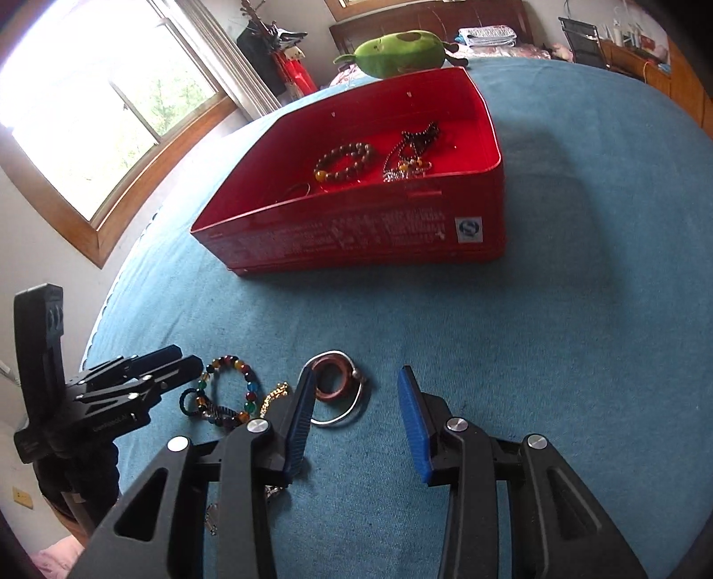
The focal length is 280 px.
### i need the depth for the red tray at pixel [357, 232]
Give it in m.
0.162

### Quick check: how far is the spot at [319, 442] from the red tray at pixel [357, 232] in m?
0.127

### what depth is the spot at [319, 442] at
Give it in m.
0.146

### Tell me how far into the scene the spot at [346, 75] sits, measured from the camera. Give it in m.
1.698

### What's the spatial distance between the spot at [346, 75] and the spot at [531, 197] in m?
2.400

